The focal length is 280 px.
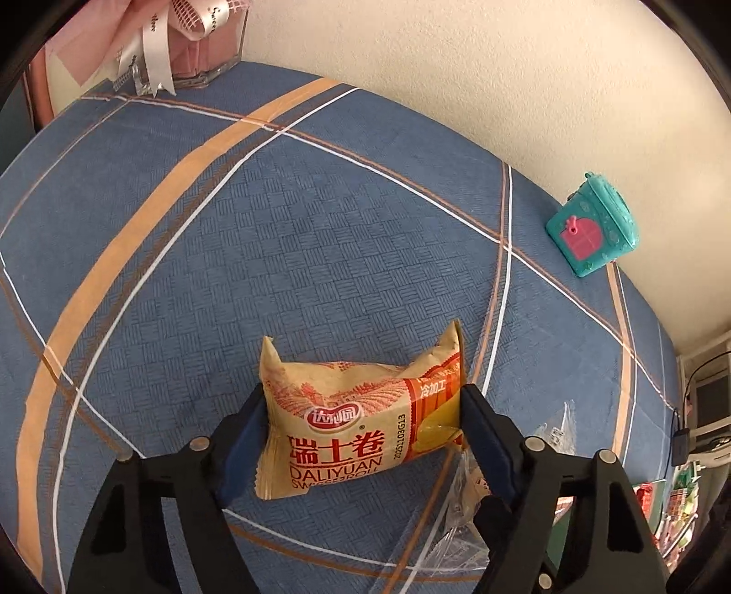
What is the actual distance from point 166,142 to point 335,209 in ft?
0.52

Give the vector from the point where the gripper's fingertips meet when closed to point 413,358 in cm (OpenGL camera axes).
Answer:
(2.5, 1.2, -1.1)

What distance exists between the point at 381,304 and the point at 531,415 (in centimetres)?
12.1

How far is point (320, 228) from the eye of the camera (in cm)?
15.5

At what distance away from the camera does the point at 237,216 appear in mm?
143

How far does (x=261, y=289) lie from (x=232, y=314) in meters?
0.02

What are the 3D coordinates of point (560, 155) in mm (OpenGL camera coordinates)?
(251, 203, -251)

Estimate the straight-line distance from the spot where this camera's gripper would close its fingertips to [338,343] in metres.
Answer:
0.02

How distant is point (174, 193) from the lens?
137 millimetres

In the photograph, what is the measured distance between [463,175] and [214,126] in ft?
0.71

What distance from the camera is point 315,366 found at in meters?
0.10

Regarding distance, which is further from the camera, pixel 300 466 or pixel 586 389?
pixel 586 389

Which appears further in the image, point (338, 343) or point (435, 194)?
point (435, 194)

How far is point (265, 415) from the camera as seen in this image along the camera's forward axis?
93 millimetres

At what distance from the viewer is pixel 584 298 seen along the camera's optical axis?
0.707 ft

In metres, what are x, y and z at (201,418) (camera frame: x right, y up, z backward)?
(-0.073, -0.047, -0.104)

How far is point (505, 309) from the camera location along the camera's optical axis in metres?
0.17

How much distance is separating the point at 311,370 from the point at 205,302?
0.07 meters

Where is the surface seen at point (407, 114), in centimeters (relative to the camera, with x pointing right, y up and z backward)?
(4.6, 21.2, -24.2)

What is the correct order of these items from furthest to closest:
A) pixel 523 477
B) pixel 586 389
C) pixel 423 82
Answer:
pixel 423 82
pixel 586 389
pixel 523 477

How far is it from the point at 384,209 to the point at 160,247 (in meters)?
0.14

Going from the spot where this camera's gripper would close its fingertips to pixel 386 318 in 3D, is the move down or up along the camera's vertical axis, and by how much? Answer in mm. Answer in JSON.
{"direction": "up", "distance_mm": 32}

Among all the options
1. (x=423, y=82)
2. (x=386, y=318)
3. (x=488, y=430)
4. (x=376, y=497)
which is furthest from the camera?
(x=423, y=82)

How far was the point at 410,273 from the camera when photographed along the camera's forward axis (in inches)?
6.29

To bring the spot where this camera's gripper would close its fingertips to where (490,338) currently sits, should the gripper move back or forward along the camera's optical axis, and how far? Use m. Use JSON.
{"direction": "forward", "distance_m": 0.029}

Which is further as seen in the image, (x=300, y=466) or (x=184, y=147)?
(x=184, y=147)

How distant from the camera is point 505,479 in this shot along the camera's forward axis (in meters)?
0.06
